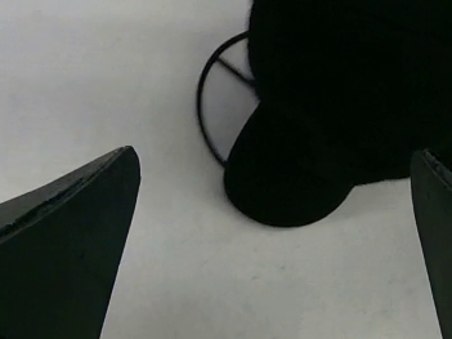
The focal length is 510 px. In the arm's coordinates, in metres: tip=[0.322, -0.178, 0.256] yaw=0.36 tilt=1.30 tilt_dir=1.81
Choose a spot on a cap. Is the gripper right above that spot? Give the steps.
Cap: pixel (397, 30)
Spot straight below the gripper: (148, 242)
Error right in the image ≈ 0.060 m
Error up in the image ≈ 0.067 m
Image right, in the arm's axes = (cos(yaw), sin(yaw)) = (cos(0.36), sin(0.36)) = (0.936, 0.352)
Image up, in the arm's axes = (-sin(yaw), cos(yaw)) = (-0.352, 0.936)
Move = error right × image right + error up × image up = 0.060 × (0.936, 0.352) + 0.067 × (-0.352, 0.936) = (0.033, 0.084) m
Target = tip + move = (0.322, -0.178) + (0.033, 0.084) = (0.355, -0.094) m
Length of the move = √(0.033² + 0.084²) = 0.090 m
Lined up (within 0.02 m)? 0.090 ≥ 0.02, so no
